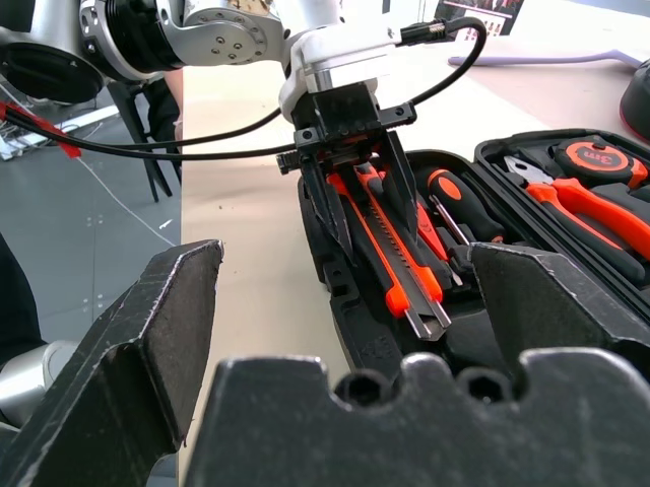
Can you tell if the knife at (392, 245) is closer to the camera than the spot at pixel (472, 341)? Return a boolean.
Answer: False
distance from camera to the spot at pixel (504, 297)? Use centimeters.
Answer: 8.9 centimeters
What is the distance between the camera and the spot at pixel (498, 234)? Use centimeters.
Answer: 25.6 centimeters
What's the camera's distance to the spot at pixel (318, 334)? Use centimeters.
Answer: 22.9 centimeters
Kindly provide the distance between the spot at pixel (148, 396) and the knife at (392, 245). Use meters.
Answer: 0.179 meters
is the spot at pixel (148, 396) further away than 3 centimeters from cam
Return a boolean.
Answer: True
